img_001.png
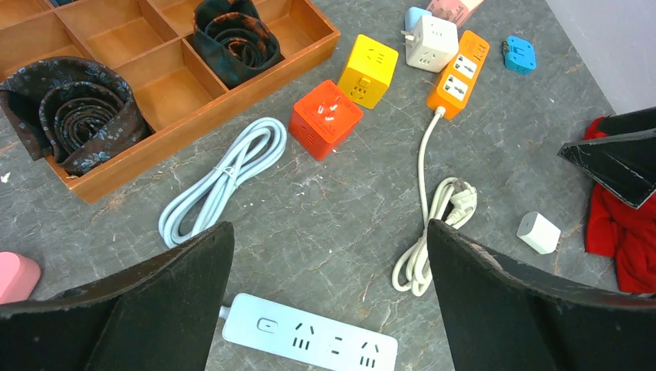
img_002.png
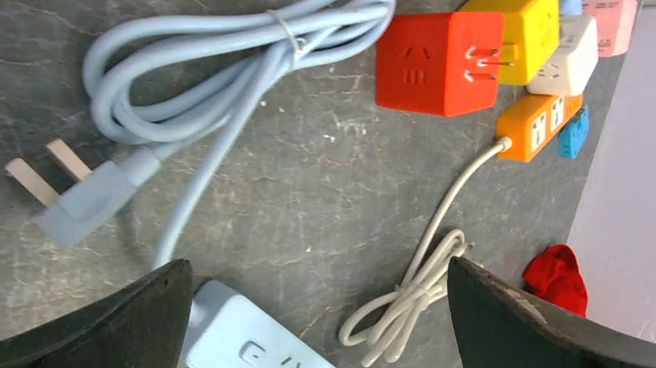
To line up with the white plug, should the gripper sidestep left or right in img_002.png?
right
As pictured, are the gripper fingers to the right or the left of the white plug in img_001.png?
left
